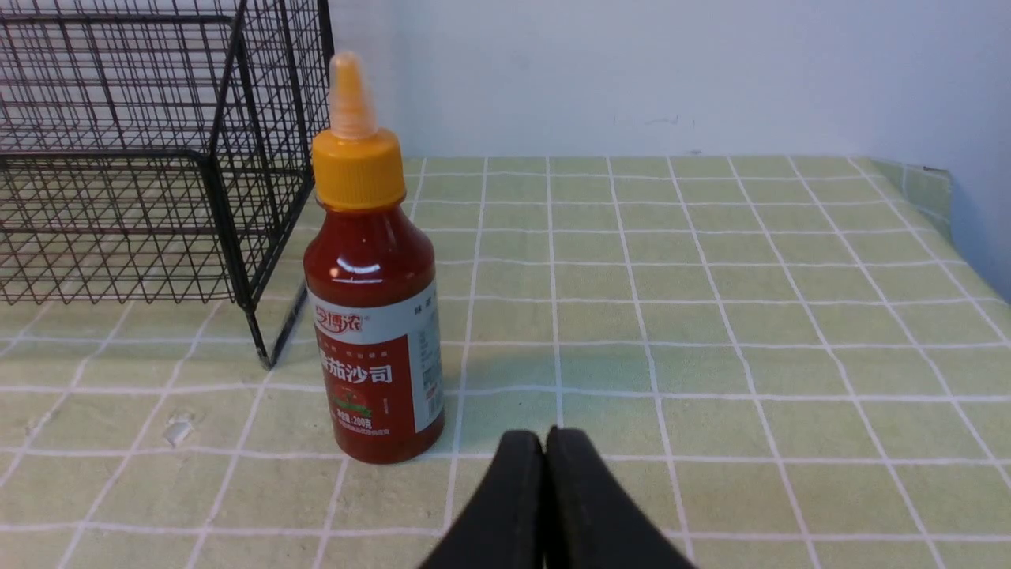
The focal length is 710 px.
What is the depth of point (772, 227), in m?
0.48
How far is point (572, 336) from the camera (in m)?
0.40
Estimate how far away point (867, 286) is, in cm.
42.8
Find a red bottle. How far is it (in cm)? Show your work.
Pixel: (370, 254)
Opposite edges: (304, 261), (433, 253)
Size in the image = √((433 − 304)² + (261 − 253)²) = 129 px
Real size ≈ 4.9 cm
Distance = focal length × real size ÷ size in the image = 710 × 4.9 ÷ 129 = 27.0 cm
